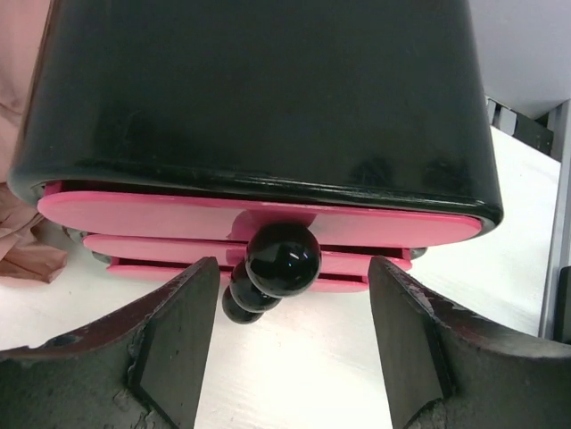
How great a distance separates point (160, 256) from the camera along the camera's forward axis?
0.210 meters

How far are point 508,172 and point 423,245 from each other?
272 millimetres

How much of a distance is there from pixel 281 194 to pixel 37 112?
8.2 cm

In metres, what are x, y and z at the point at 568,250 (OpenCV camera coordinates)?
(0.288, 0.037, 0.379)

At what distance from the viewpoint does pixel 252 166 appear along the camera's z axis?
128 mm

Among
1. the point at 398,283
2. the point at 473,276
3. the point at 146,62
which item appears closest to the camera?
the point at 398,283

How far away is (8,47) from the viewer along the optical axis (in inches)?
9.15

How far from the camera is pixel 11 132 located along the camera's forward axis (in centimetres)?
21.2

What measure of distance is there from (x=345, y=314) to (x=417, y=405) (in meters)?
0.223

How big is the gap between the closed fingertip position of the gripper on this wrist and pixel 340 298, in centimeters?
17.6

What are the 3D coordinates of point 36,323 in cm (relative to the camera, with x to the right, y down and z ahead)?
(-16.7, 7.3, 26.2)

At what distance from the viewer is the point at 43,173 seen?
0.390ft

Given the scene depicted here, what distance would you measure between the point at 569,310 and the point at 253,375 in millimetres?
295

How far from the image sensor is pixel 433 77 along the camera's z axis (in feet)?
0.520

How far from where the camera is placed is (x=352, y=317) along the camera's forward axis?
0.311m

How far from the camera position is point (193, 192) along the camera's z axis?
0.425ft

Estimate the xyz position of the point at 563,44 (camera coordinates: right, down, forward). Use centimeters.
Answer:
(29.3, -17.9, 39.4)

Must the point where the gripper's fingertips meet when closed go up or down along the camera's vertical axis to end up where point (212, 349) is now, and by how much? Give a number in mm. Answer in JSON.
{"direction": "down", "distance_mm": 79}

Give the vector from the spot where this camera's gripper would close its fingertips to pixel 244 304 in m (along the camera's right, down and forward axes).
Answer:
(-0.024, 0.028, 0.055)

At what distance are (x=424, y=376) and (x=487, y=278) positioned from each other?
307 millimetres

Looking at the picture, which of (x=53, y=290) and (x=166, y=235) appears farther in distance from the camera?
(x=53, y=290)

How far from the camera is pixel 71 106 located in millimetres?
122

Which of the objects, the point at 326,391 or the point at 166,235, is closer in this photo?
the point at 166,235

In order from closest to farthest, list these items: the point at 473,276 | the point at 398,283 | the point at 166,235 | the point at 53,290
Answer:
the point at 398,283 < the point at 166,235 < the point at 53,290 < the point at 473,276

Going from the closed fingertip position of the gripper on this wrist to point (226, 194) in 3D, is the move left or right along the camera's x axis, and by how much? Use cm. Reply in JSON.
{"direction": "left", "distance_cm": 2.3}

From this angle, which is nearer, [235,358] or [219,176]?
[219,176]

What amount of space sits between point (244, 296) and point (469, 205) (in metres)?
0.116
